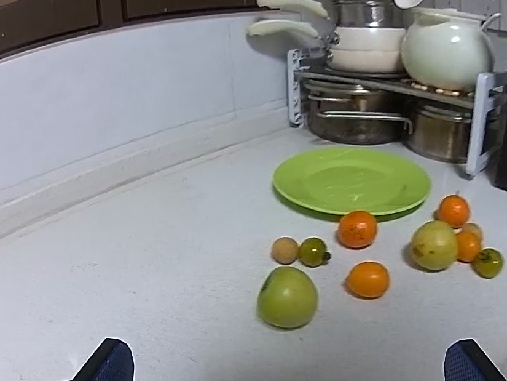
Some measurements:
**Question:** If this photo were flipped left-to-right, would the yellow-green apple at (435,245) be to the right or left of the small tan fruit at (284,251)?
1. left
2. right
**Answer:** 1

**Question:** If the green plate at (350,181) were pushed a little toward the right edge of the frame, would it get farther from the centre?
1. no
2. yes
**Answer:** 2

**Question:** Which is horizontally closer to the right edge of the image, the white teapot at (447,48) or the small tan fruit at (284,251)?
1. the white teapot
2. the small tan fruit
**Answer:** 1

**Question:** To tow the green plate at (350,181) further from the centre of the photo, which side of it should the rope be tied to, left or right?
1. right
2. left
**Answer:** 1

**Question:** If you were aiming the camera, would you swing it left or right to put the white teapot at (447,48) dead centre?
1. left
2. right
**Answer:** 2

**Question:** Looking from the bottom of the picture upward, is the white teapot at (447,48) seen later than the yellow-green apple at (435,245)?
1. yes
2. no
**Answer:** 1

